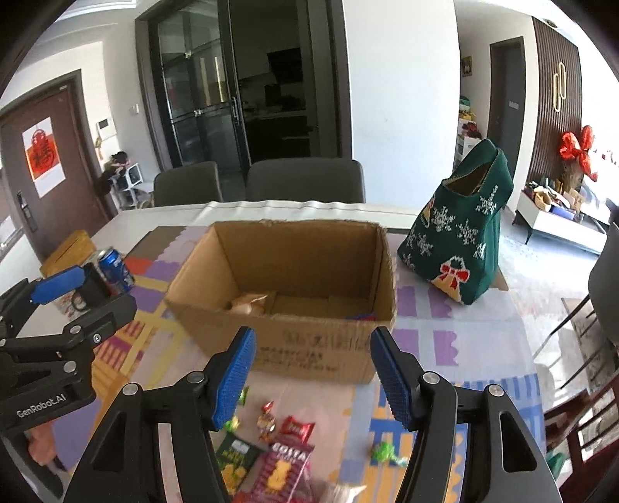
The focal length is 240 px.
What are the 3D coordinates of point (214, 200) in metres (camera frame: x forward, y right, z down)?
(0.849, -0.386, -0.257)

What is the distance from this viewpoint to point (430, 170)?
3.860 ft

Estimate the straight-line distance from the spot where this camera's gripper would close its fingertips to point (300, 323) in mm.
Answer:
61

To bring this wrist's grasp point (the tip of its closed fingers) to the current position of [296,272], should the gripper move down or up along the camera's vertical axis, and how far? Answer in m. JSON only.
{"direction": "up", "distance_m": 0.028}

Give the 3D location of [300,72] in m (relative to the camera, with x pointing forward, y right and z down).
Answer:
(2.540, -0.174, -2.736)

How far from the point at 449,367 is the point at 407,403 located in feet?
0.912

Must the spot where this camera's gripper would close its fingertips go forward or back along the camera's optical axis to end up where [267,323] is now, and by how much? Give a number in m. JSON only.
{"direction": "forward", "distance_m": 0.067}

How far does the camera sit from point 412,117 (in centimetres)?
100.2

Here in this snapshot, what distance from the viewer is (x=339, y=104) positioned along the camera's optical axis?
3.464 ft

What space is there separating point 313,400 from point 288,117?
11.075 feet

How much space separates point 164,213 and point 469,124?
3719 millimetres

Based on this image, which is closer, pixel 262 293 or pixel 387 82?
pixel 262 293

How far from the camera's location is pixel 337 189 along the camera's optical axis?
0.663 meters

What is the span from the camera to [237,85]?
3.767ft

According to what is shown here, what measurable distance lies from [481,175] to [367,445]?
39.5 cm

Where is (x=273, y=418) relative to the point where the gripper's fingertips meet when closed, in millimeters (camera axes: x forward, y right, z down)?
(111, -49, 145)

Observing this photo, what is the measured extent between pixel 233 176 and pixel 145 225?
1.096 metres

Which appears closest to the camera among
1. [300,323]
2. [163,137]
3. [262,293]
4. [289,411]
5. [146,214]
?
[300,323]

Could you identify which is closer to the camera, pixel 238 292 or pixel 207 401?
pixel 207 401

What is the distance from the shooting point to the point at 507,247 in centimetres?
153.8

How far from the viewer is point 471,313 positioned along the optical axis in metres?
0.333

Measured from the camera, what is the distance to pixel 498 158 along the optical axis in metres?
0.248

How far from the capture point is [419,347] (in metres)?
0.307

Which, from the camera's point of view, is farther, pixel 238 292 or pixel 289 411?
pixel 238 292

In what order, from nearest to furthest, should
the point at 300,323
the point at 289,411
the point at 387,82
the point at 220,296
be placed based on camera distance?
1. the point at 300,323
2. the point at 289,411
3. the point at 220,296
4. the point at 387,82

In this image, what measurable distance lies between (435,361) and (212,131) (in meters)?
1.847

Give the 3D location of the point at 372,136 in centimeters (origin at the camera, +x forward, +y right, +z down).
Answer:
(113.7, 32.3, -71.1)
